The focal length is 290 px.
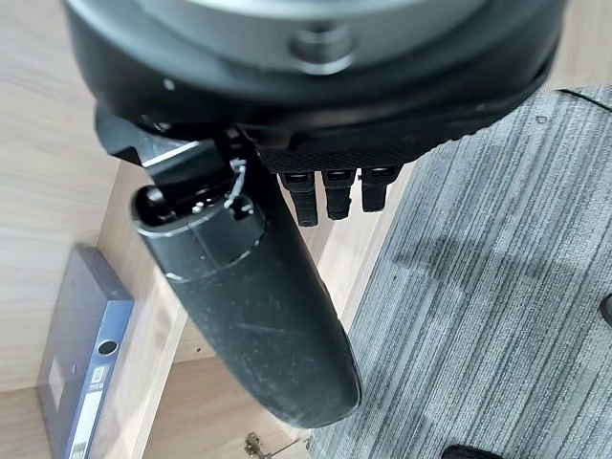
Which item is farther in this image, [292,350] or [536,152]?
[536,152]

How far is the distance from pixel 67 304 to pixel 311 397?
1.898 feet

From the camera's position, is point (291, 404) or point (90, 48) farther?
point (291, 404)

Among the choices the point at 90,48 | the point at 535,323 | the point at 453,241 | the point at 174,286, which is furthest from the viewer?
the point at 453,241

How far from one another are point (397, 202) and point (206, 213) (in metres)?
0.63

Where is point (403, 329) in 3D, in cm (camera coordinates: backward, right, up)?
(-63.3, 21.7, -19.6)

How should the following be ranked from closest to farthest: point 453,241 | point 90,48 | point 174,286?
point 90,48
point 174,286
point 453,241

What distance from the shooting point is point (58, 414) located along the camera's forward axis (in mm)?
456

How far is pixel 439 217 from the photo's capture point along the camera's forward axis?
0.62 metres

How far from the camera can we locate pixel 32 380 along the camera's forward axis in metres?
0.56

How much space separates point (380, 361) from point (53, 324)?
65.3 centimetres

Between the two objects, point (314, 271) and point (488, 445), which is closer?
point (314, 271)

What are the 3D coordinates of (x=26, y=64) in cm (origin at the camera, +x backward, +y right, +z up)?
(-42.3, -40.6, 25.7)

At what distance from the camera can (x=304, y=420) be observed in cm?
9.2

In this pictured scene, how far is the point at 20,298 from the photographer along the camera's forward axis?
502mm

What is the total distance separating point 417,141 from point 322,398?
0.253ft

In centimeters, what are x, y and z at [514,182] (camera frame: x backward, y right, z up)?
(-54.3, 39.4, 10.7)

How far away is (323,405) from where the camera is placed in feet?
0.30

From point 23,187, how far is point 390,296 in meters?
0.70

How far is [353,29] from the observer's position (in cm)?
4.2

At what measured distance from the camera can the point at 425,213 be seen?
2.092 feet

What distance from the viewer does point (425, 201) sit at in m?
0.64

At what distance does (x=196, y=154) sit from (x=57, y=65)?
22.87 inches
